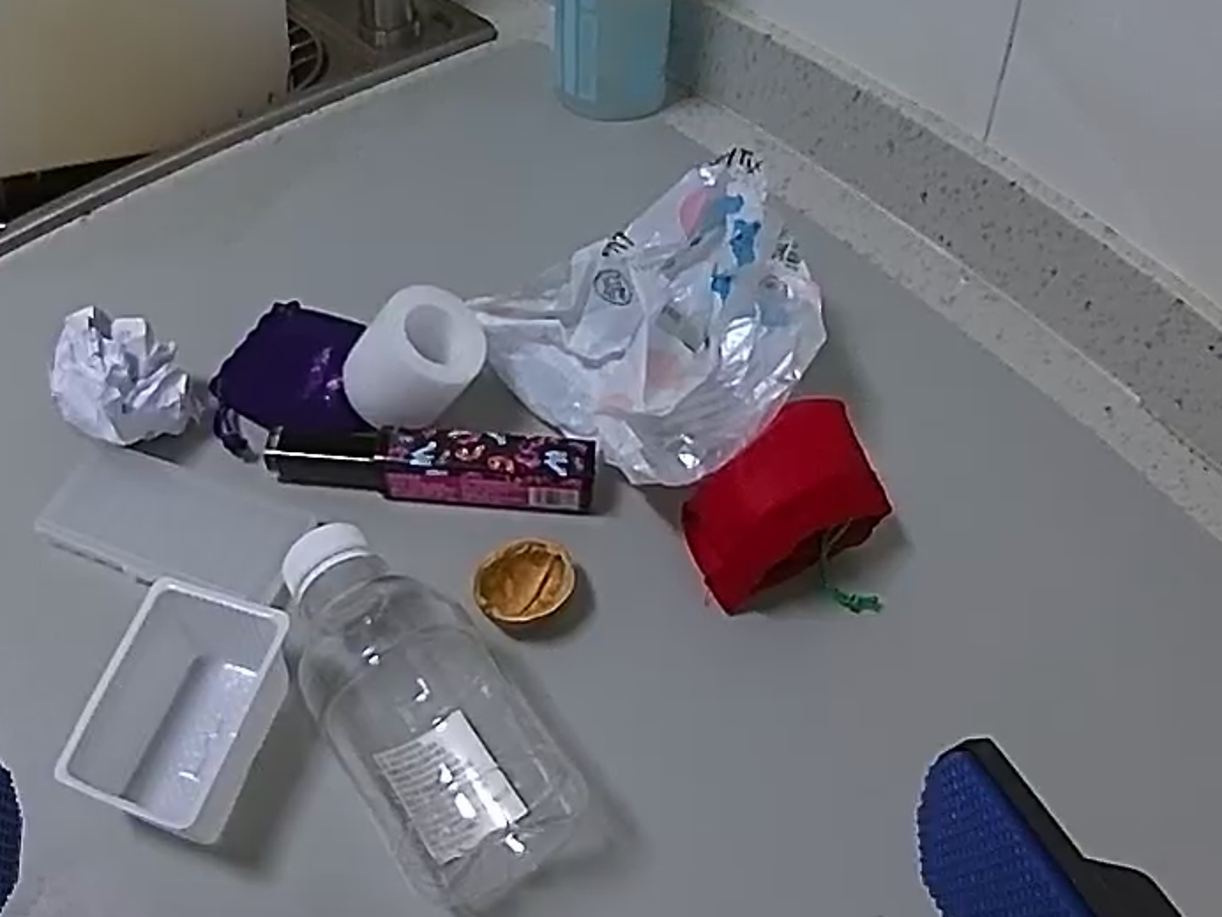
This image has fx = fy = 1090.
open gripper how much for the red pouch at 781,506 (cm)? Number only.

7.2

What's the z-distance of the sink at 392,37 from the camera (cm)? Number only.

66.1

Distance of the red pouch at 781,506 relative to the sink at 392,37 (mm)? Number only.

445

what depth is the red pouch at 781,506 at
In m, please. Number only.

0.356

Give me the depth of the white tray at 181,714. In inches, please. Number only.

14.4

